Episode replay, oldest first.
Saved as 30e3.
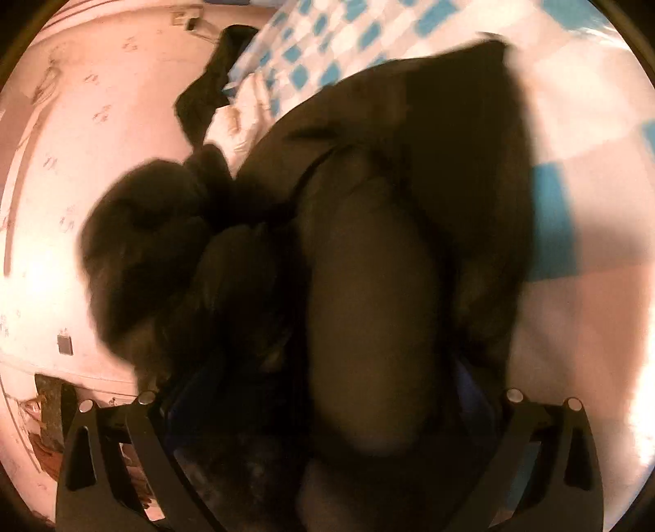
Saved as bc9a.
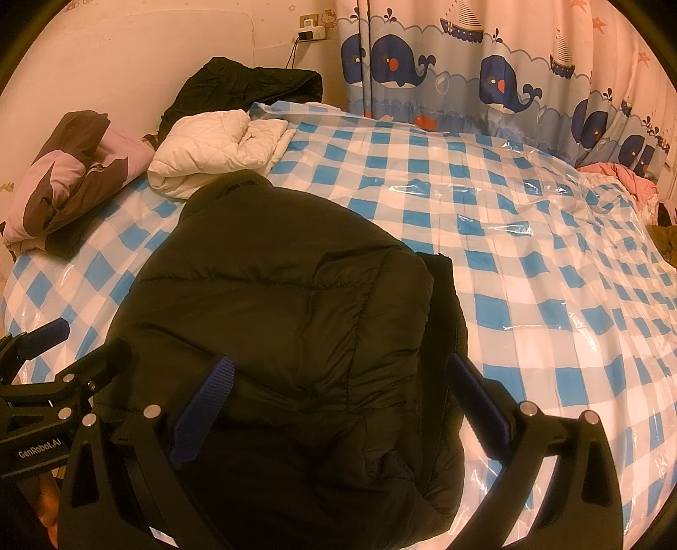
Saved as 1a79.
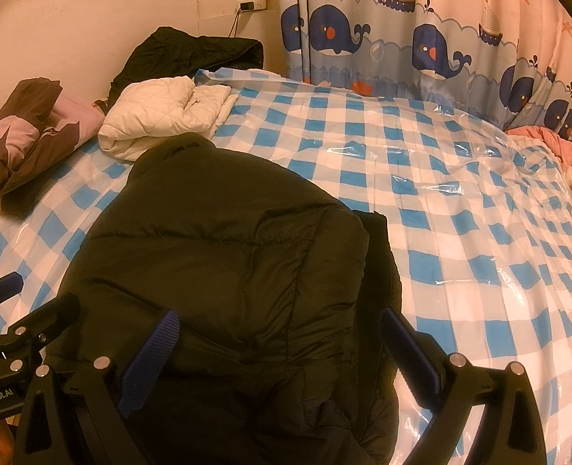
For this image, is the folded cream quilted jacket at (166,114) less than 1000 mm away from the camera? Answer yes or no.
Yes.
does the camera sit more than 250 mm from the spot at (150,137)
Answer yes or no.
Yes.
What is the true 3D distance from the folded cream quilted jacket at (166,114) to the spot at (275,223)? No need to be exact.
Close to 467 mm.
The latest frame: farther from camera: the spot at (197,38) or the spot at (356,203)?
The farther one is the spot at (197,38).
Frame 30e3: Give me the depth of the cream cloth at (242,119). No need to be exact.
The depth is 563 mm.
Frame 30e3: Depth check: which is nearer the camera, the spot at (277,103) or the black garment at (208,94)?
The spot at (277,103), by the look of it.
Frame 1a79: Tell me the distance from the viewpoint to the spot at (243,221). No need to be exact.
Depth: 170 mm.
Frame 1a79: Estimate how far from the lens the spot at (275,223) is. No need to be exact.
The camera is 173 mm from the spot at (275,223).
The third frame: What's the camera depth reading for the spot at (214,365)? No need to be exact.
Close to 116 mm.
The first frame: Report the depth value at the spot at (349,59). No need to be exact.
About 285 mm from the camera.
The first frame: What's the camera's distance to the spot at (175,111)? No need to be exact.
Estimated at 722 mm.
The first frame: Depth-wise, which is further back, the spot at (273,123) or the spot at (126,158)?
The spot at (126,158), by depth.
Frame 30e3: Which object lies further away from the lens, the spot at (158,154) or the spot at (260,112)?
The spot at (158,154) is the farther one.
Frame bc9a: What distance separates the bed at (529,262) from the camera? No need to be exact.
364 mm, roughly.
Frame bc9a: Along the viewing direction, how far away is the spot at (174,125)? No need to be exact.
I'd estimate 542 mm.
